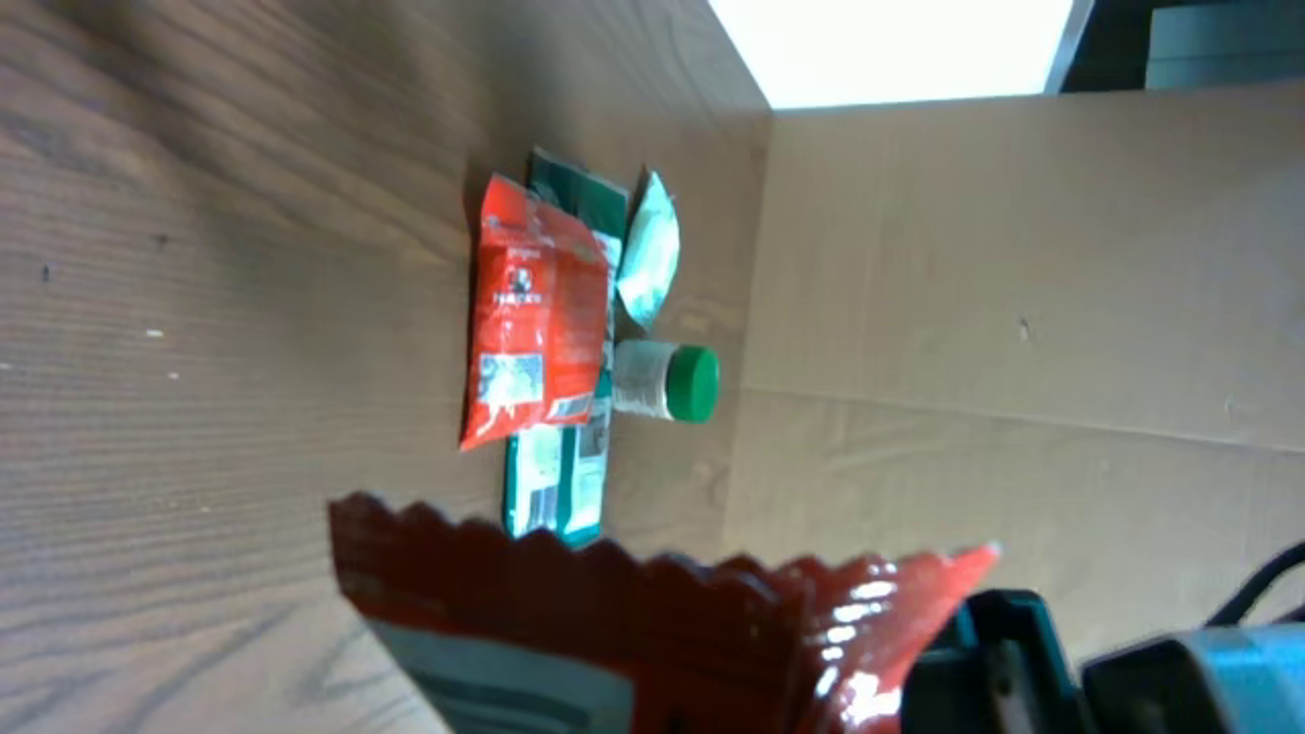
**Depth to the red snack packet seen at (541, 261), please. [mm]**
approx. 409 millimetres

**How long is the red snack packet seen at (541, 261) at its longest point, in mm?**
approx. 146 millimetres

